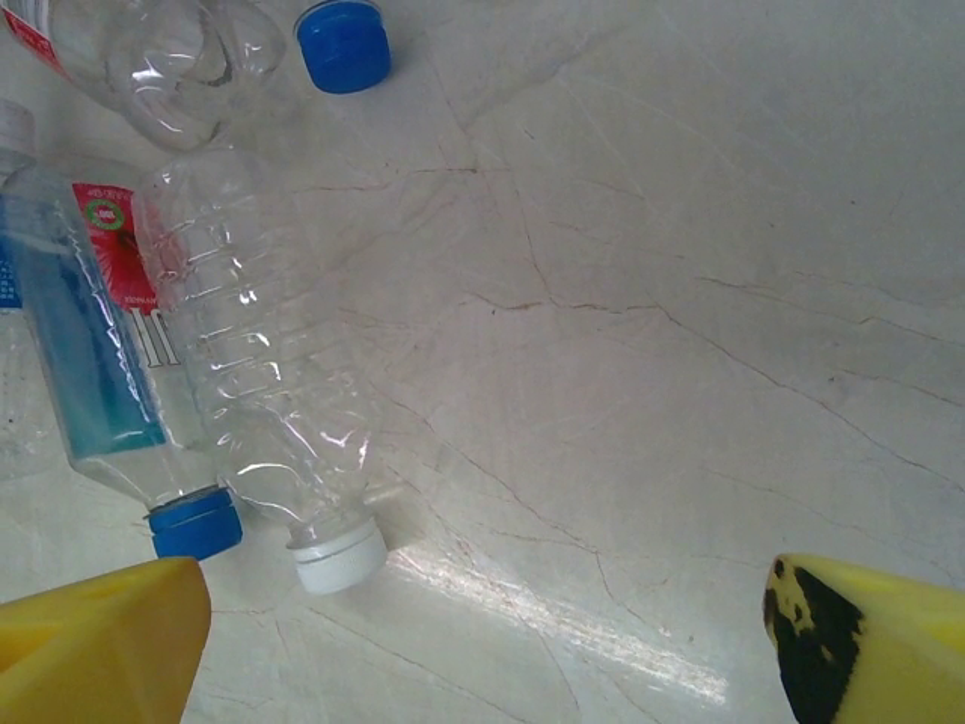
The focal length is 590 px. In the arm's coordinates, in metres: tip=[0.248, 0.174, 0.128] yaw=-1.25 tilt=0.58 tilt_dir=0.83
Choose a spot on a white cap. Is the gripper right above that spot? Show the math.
White cap: pixel (329, 566)
Spot straight below the gripper: (586, 476)
Offset right in the picture ≈ -0.084 m
Offset up in the picture ≈ -0.029 m
Picture right, in the arm's axes = (cos(yaw), sin(yaw)) = (cos(-1.25), sin(-1.25)) = (0.315, -0.949)
Picture up, in the arm's axes = (-sin(yaw), cos(yaw)) = (0.949, 0.315)
Move = offset right × picture right + offset up × picture up = -0.084 × (0.315, -0.949) + (-0.029) × (0.949, 0.315) = (-0.054, 0.071) m
Goal = tip + move = (0.248, 0.174) + (-0.054, 0.071) = (0.194, 0.245) m
Length of the move = √((-0.054)² + 0.071²) = 0.089 m
Lined up (within 0.02 m)? 0.089 ≥ 0.02, so no
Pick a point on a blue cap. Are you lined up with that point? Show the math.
Blue cap: pixel (340, 33)
Spot straight below the gripper: (586, 476)
Offset right in the picture ≈ -0.074 m
Offset up in the picture ≈ 0.151 m
Picture right, in the arm's axes = (cos(yaw), sin(yaw)) = (cos(-1.25), sin(-1.25)) = (0.315, -0.949)
Picture up, in the arm's axes = (-sin(yaw), cos(yaw)) = (0.949, 0.315)
Move = offset right × picture right + offset up × picture up = -0.074 × (0.315, -0.949) + 0.151 × (0.949, 0.315) = (0.120, 0.118) m
Goal = tip + move = (0.248, 0.174) + (0.120, 0.118) = (0.368, 0.292) m
Length of the move = √(0.120² + 0.118²) = 0.168 m
Lined up (within 0.02 m)? 0.168 ≥ 0.02, so no
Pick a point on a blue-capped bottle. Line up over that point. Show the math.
Blue-capped bottle: pixel (131, 436)
Spot straight below the gripper: (586, 476)
Offset right in the picture ≈ -0.153 m
Offset up in the picture ≈ 0.015 m
Picture right, in the arm's axes = (cos(yaw), sin(yaw)) = (cos(-1.25), sin(-1.25)) = (0.315, -0.949)
Picture up, in the arm's axes = (-sin(yaw), cos(yaw)) = (0.949, 0.315)
Move = offset right × picture right + offset up × picture up = -0.153 × (0.315, -0.949) + 0.015 × (0.949, 0.315) = (-0.034, 0.150) m
Goal = tip + move = (0.248, 0.174) + (-0.034, 0.150) = (0.214, 0.324) m
Length of the move = √((-0.034)² + 0.150²) = 0.154 m
Lined up before the move (within 0.02 m)? 0.154 ≥ 0.02, so no
